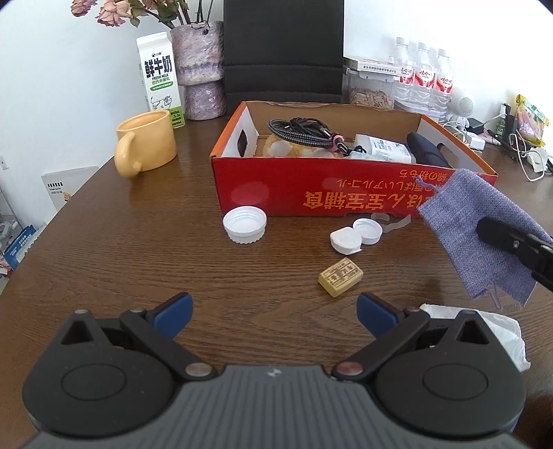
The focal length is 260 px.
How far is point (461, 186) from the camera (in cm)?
16.0
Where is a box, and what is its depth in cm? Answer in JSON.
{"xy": [293, 193], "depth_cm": 24.8}
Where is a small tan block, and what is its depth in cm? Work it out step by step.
Position in the image: (339, 276)
Opposite edges: (332, 265), (349, 289)
Span in pixels = √((349 - 332)² + (289 - 265)²) = 29 px
True span ≈ 2.4 cm
Depth = focal length · true span / span in pixels = 260 · 2.4 / 29 = 21.5 cm
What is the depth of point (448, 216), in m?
0.165
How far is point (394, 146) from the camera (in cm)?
31.5
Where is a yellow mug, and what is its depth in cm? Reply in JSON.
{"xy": [145, 147], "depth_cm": 34.2}
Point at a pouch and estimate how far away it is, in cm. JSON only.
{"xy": [474, 230], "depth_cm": 14.8}
